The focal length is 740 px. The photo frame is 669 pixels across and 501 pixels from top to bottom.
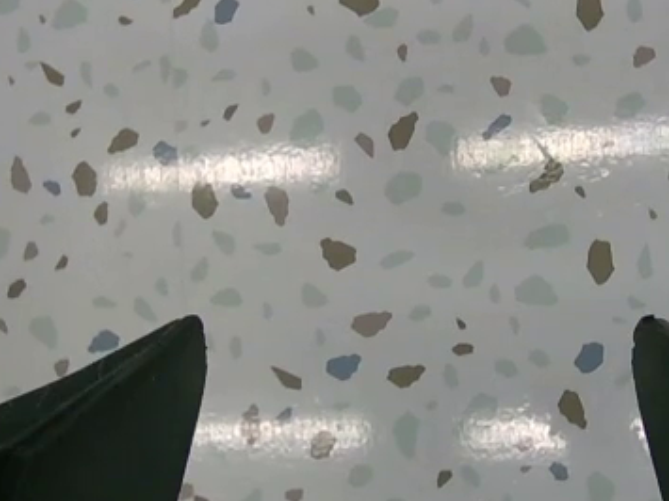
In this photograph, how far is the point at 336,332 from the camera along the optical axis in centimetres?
37.6

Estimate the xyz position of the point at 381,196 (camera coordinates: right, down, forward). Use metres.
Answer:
(0.024, -0.027, 0.367)

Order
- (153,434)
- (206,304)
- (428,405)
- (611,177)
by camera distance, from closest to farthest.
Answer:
1. (153,434)
2. (611,177)
3. (428,405)
4. (206,304)

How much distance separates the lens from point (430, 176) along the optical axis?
1.181 feet

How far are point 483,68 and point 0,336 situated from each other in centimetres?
30.2

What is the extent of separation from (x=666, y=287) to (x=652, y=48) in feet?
0.364

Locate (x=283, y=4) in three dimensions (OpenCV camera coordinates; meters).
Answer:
(-0.025, -0.125, 0.381)

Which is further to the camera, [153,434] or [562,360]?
[562,360]

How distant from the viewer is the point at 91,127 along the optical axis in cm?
41.6

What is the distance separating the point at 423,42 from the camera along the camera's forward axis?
1.179ft

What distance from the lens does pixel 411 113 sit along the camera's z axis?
0.362 meters

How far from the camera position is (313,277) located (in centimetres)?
37.9

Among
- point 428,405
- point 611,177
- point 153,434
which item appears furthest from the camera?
point 428,405

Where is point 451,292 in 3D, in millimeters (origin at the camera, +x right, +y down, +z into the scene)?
(57, 21, 357)

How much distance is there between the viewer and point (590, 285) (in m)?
0.337

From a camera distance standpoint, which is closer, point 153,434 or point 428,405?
point 153,434

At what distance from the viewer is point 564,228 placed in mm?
340

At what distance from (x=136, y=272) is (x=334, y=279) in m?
0.110

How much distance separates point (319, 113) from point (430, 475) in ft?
0.618

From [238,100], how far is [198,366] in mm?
259

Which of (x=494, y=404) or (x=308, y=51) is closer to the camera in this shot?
(x=494, y=404)

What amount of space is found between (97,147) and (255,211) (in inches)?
3.85

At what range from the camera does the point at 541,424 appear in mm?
345
